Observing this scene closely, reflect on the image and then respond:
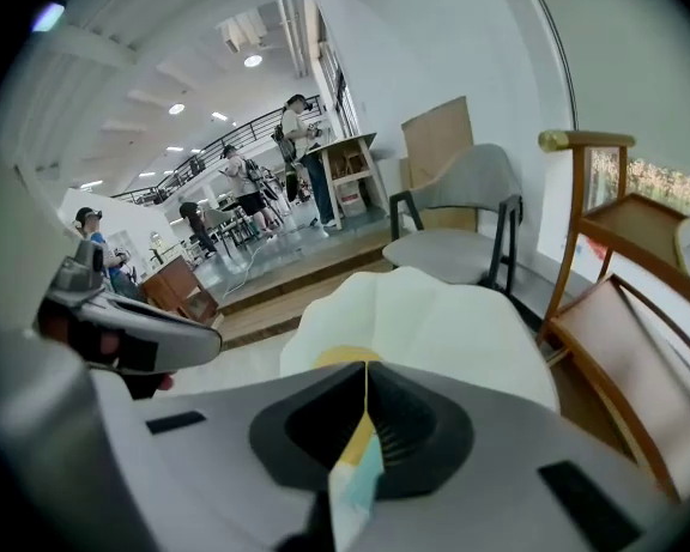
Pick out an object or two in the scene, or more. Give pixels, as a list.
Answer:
- book (356, 489)

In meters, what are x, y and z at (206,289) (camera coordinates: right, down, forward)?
(-1.505, 0.141, 1.741)

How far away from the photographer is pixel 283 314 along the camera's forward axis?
120.9 cm

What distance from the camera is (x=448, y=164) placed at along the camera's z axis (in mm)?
640

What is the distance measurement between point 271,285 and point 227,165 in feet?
8.04

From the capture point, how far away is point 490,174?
0.48 meters

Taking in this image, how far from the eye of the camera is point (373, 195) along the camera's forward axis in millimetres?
2120

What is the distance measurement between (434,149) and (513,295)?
85.7cm

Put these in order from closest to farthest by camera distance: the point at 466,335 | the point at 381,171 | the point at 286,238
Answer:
the point at 466,335 < the point at 381,171 < the point at 286,238

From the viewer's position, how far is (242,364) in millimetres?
1075

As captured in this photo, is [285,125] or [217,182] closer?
[285,125]

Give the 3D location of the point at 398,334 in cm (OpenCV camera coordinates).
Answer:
(16.5, 18.6, 53.4)

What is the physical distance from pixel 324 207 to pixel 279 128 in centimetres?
98.1

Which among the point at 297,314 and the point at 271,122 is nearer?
the point at 297,314

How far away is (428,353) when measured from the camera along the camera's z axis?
41.3cm

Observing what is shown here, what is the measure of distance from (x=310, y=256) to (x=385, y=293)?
1.14 m

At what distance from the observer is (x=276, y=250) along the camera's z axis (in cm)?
190.8

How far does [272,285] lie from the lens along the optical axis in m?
1.42
